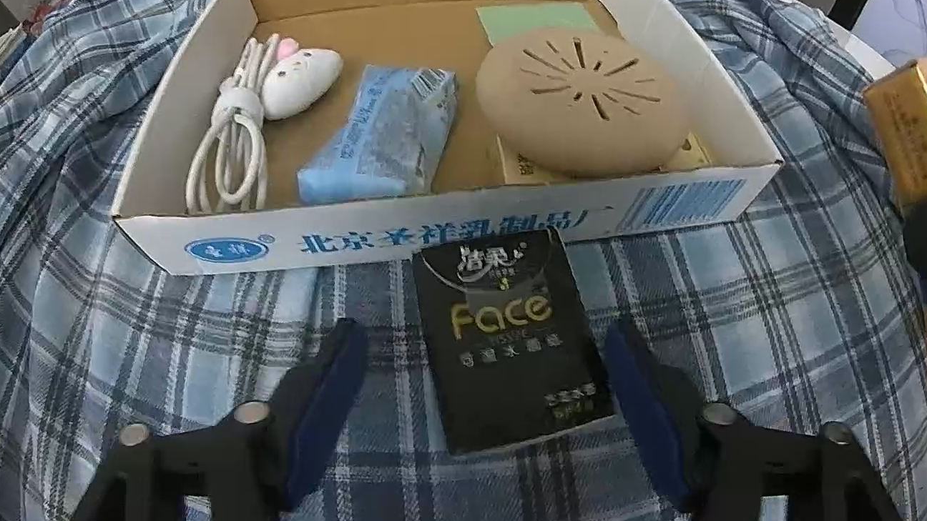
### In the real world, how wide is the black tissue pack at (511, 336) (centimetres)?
4.6 cm.

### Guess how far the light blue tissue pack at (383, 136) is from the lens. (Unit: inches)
5.7 in.

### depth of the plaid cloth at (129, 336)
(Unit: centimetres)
12.3 cm.

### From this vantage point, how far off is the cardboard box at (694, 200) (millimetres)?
148 mm.

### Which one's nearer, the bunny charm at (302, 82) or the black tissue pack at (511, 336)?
The black tissue pack.

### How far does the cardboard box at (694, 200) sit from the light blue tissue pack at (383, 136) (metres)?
0.113 m.

